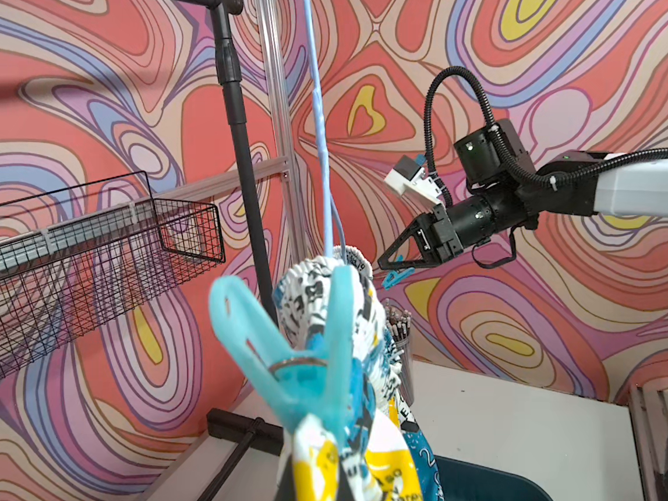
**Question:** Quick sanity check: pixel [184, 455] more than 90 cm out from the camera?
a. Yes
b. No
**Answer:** b. No

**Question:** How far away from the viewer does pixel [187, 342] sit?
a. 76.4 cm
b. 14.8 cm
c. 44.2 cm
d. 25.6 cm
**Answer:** a. 76.4 cm

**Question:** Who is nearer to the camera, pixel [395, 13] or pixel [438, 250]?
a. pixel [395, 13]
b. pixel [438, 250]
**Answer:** b. pixel [438, 250]

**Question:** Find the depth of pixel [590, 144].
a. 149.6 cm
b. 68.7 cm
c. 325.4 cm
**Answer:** b. 68.7 cm

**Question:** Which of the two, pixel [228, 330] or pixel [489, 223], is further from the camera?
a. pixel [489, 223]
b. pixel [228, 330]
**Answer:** a. pixel [489, 223]

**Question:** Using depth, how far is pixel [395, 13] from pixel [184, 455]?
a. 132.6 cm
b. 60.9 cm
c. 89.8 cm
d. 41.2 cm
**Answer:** c. 89.8 cm

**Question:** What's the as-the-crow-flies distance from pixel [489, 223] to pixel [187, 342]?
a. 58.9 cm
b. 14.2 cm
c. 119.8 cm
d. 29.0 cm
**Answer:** a. 58.9 cm

